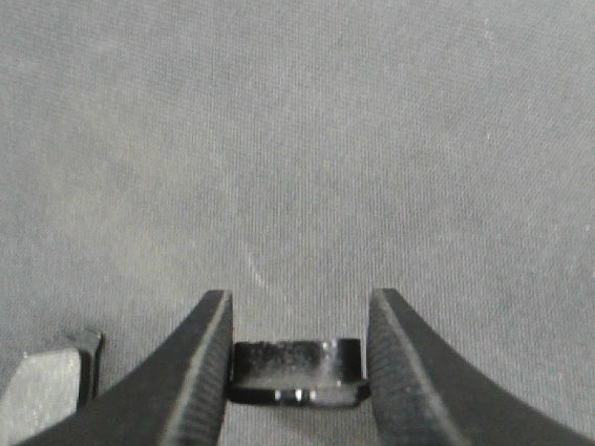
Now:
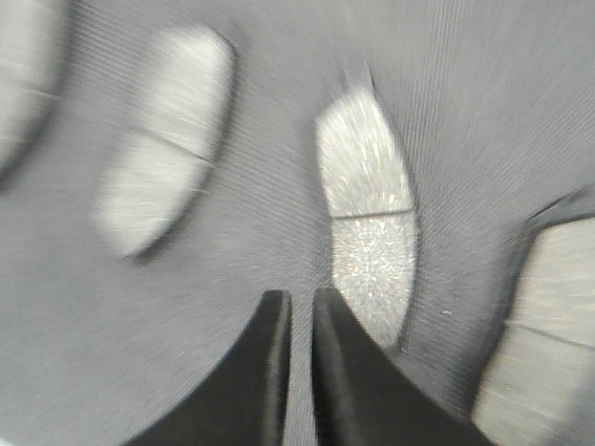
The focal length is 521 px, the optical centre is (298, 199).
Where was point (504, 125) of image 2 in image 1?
hidden
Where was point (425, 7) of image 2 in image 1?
[279, 286]
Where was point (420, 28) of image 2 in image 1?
[276, 307]
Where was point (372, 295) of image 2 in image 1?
out of view
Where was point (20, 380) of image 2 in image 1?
out of view
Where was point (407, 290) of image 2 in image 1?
out of view
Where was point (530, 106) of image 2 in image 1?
hidden
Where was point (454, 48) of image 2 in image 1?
[312, 324]
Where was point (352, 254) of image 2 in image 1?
out of view
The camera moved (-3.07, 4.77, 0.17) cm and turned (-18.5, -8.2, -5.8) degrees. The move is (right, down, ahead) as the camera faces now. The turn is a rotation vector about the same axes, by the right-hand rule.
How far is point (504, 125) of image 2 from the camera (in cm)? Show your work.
In image 1: hidden, so can't triangulate
Depth by eye ≈ 22.7 cm
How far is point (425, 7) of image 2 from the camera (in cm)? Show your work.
In image 1: (279, 286)
Lens distortion: small
Without the rotation = (279, 286) rotated by (18.5, 8.2, 5.8) degrees = (354, 118)
Parallax in y = 118 - 7 = 111 px
Pixels from centre = 118 - 199 = -81 px
Depth = (focal length · move down - pixels from centre · move ahead) / parallax = (521 · 4.77 - (-81) · 0.17) / 111 = (2485.17 - (-13.77)) / 111 = 2498.94 / 111 = 22.5 cm
